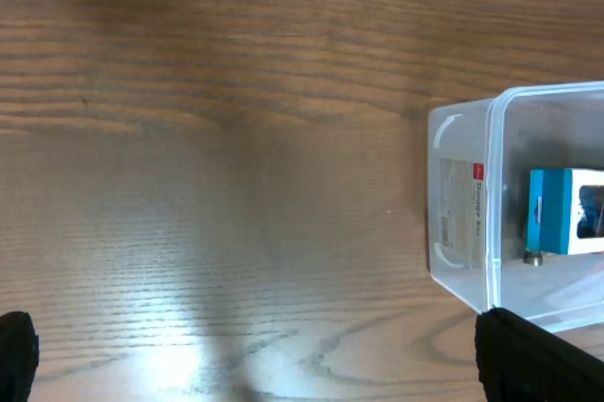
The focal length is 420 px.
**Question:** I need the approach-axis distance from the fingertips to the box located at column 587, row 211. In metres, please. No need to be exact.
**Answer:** 0.25

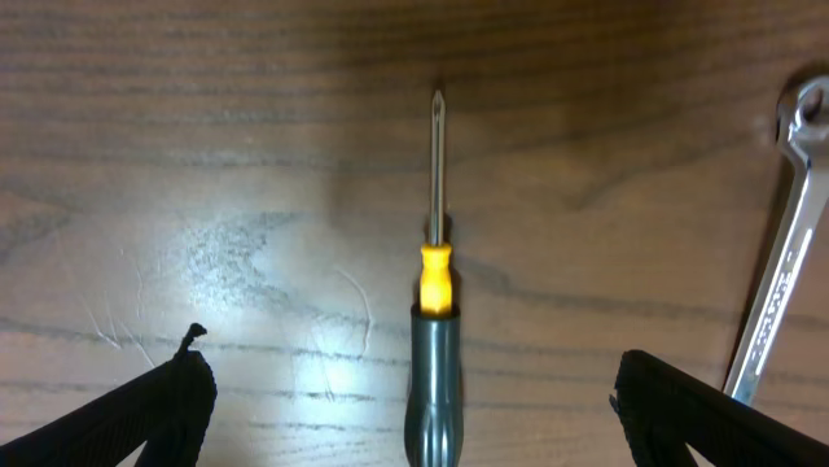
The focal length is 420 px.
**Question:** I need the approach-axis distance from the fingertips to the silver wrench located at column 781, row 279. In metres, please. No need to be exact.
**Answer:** 0.06

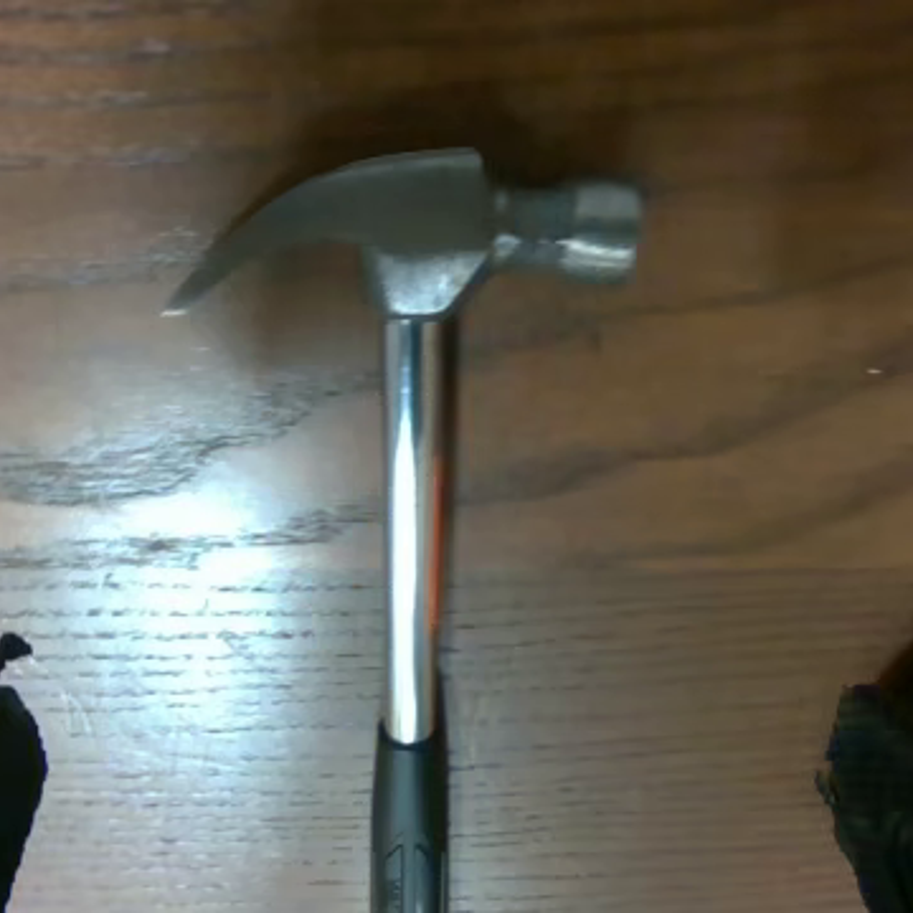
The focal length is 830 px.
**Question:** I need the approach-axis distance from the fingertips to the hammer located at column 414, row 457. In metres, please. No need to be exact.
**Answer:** 0.05

